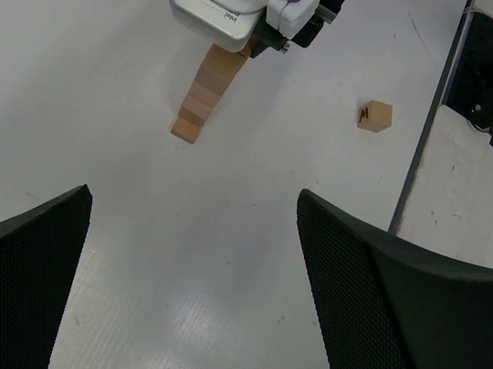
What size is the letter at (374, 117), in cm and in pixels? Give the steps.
True span ≈ 4.2 cm
Endpoints: (373, 132), (376, 100)
Span in the image = √((376 - 373)² + (132 - 100)²) = 32 px
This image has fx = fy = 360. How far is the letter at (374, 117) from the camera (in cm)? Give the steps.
Distance from the camera = focal length × true span / span in the image = 360 × 4.2 / 32 = 47.2 cm
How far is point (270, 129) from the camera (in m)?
0.45
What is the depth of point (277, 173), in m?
0.43
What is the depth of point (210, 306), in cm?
37.7
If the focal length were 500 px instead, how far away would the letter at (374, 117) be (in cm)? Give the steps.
Distance from the camera = focal length × true span / span in the image = 500 × 4.2 / 32 = 65.6 cm
